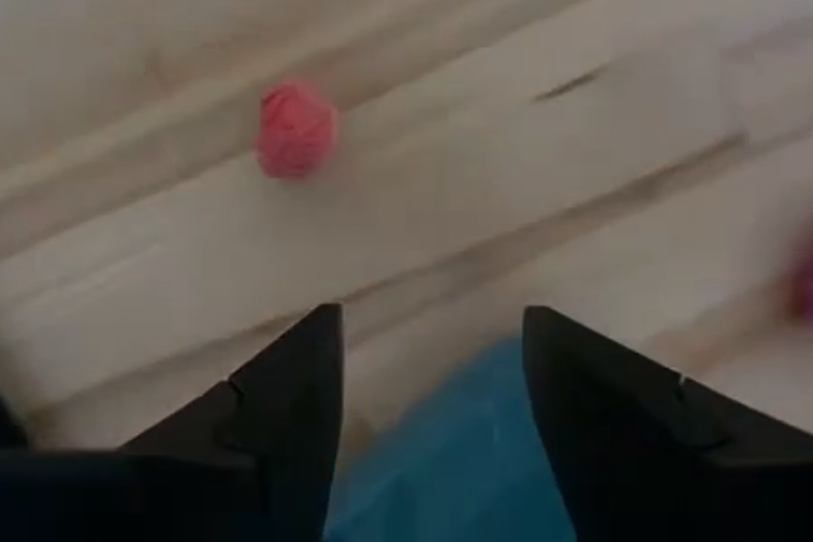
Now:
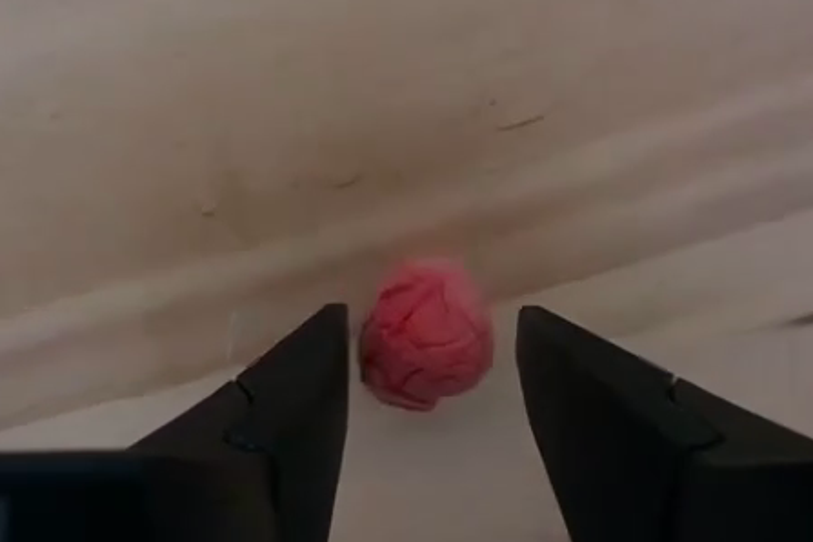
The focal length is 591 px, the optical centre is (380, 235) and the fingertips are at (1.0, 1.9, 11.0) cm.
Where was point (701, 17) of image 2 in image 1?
out of view
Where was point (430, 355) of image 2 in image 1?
[294, 132]
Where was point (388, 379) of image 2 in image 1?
[270, 156]
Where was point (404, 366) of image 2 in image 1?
[279, 144]
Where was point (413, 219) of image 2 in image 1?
[280, 58]
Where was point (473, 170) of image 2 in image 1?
[314, 20]
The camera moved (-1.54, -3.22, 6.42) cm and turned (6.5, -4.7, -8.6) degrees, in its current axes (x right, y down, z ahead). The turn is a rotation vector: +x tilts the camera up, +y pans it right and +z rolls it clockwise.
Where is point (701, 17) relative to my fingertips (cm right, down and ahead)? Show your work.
Match in image 1: out of view, so can't triangulate
Depth: about 11.6 cm
Right of the camera = (x - centre x) * depth / focal length = (701 - 380) * 11.6 / 591 = 6.3 cm
Down from the camera = (y - centre y) * depth / focal length = (17 - 235) * 11.6 / 591 = -4.3 cm
Offset = (right, down, depth) - fingertips = (6.3, -4.3, 11.6) - (1.0, 1.9, 11.0) = (5.3, -6.2, 0.6) cm
Is that point where the fingertips would close? no
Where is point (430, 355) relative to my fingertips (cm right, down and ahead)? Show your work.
Match in image 1: (294, 132)
Lens distortion: small
Corrected for the turn = (294, 132) rotated by (-6.5, 4.7, 8.6) degrees = (355, 193)
Disparity in y = 193 - 355 = -162 px
Pixels from centre = 193 - 235 = -42 px
Depth = (focal length * move down - pixels from centre * move ahead) / disparity = (591 * (-3.22) - (-42) * 6.42) / (-162) = (-1903.02 - (-269.64)) / (-162) = -1633.38 / (-162) = 10.1 cm
Right of the camera = (x - centre x) * depth / focal length = (430 - 380) * 10.1 / 591 = 0.9 cm
Down from the camera = (y - centre y) * depth / focal length = (355 - 235) * 10.1 / 591 = 2.1 cm
Offset = (right, down, depth) - fingertips = (0.9, 2.1, 10.1) - (1.0, 1.9, 11.0) = (-0.1, 0.2, -0.9) cm
Is that point where the fingertips would close? yes
